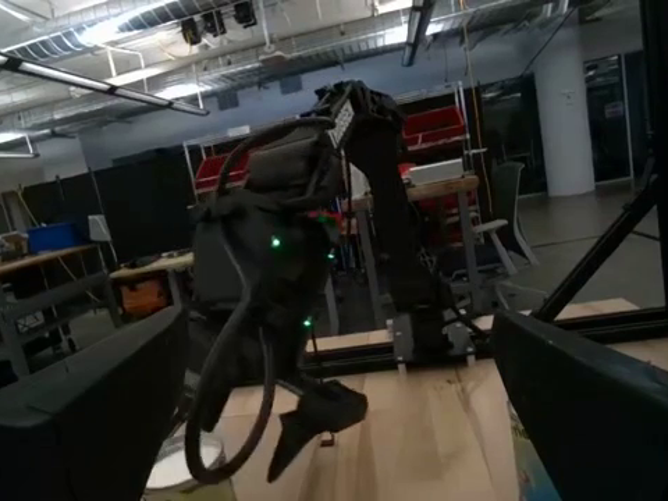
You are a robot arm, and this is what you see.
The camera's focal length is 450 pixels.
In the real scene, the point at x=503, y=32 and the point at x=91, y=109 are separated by 4.6 meters, point to point.
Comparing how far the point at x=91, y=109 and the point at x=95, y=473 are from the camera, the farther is the point at x=91, y=109.
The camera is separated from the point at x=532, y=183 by 5.1 meters.
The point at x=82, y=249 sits 3.6 meters from the camera.
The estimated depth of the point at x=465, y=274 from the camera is 3.2 meters.
